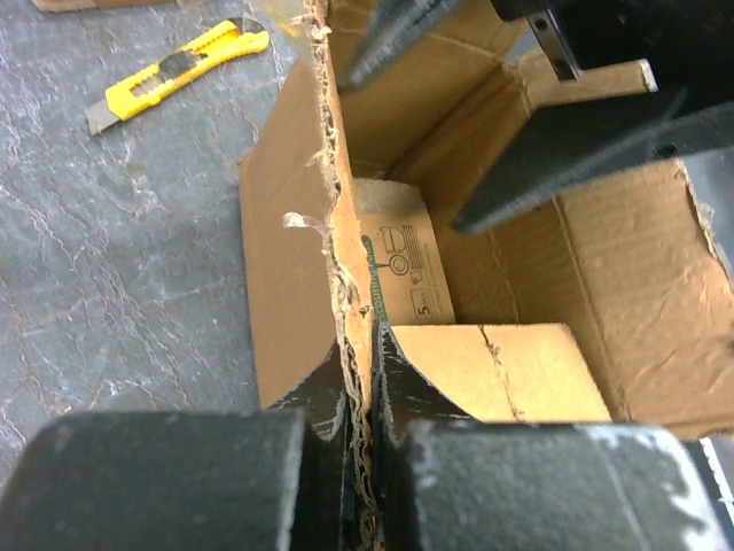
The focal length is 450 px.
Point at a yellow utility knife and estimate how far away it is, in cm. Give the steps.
Position in the image: (237, 37)
Edges: (86, 115), (262, 26)
Span in the image = sqrt((262 - 86)^2 + (115 - 26)^2) = 197 px
True span: about 14.4 cm
Distance from the camera = focal length * true span / span in the image = 450 * 14.4 / 197 = 32.9 cm
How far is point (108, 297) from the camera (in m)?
0.276
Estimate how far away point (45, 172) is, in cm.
28.4
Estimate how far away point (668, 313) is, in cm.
18.6
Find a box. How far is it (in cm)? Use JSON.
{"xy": [613, 266], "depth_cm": 20.1}
